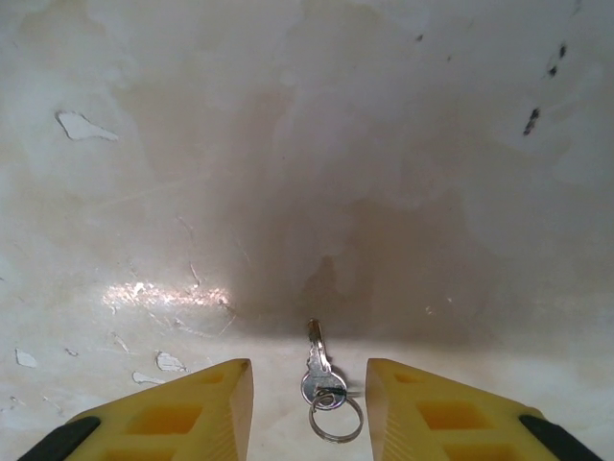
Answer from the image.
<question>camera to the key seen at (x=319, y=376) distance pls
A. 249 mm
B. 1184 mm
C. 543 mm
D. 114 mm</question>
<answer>D.</answer>
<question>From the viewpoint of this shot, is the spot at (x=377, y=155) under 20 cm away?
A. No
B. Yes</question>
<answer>B.</answer>
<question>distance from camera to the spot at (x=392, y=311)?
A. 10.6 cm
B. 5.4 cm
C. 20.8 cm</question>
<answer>A.</answer>
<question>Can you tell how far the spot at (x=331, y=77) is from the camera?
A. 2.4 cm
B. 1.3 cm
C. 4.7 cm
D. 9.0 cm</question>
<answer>D.</answer>
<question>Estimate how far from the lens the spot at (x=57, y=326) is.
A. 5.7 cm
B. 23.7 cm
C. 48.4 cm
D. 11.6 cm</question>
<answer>D.</answer>
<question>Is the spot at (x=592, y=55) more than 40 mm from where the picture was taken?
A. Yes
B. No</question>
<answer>A.</answer>
